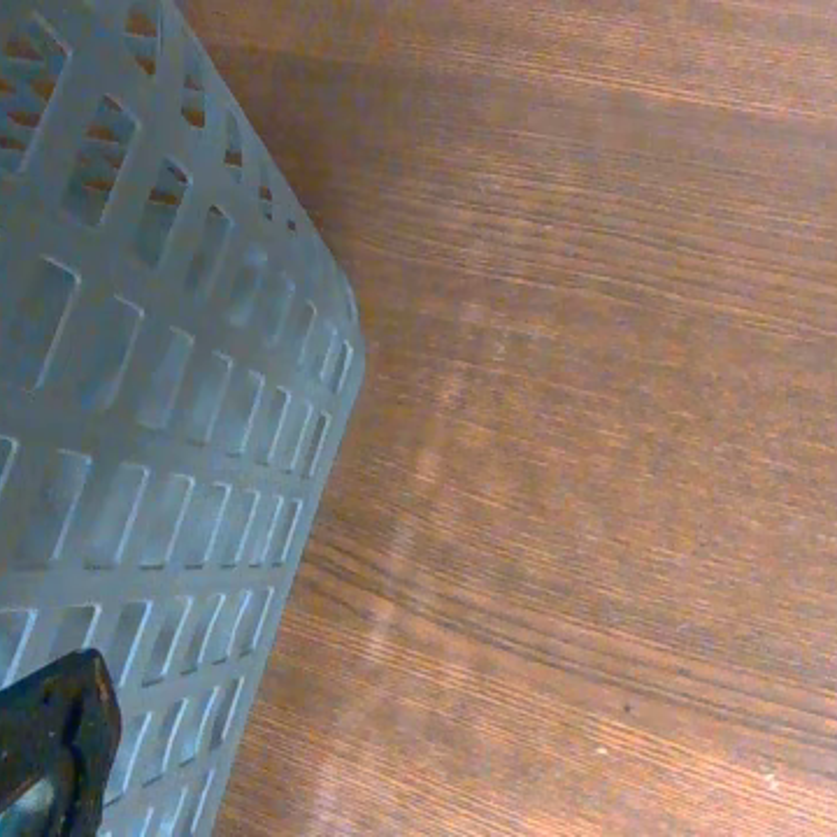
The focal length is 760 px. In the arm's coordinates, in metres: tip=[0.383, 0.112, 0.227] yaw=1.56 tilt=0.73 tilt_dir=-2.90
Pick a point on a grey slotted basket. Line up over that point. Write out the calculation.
Grey slotted basket: pixel (54, 345)
Spot straight below the gripper: (614, 634)
Offset right in the image ≈ -0.101 m
Offset up in the image ≈ 0.063 m
Image right, in the arm's axes = (cos(yaw), sin(yaw)) = (cos(1.56), sin(1.56)) = (0.011, 1.000)
Image up, in the arm's axes = (-sin(yaw), cos(yaw)) = (-1.000, 0.011)
Move = offset right · image right + offset up · image up = -0.101 · (0.011, 1.000) + 0.063 · (-1.000, 0.011) = (-0.064, -0.100) m
Target = tip + move = (0.383, 0.112) + (-0.064, -0.100) = (0.319, 0.012) m
Length of the move = √((-0.064)² + (-0.100)²) = 0.119 m
Lined up to begin with (within 0.02 m)? 0.119 ≥ 0.02, so no
